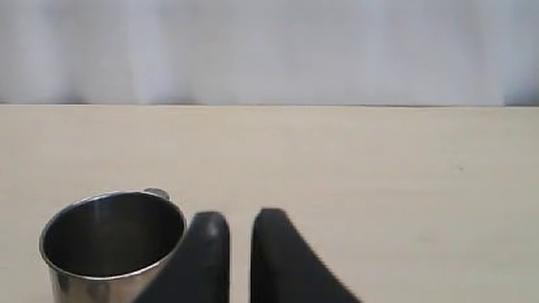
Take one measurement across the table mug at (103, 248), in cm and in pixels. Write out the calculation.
Actual size ~ 8.6 cm
Opposite edges: (55, 297), (161, 191)
Size in pixels = sqrt((161 - 55)**2 + (297 - 191)**2) = 150 px
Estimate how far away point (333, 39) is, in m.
0.730
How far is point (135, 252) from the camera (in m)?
0.416
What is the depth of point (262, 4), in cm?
71.3
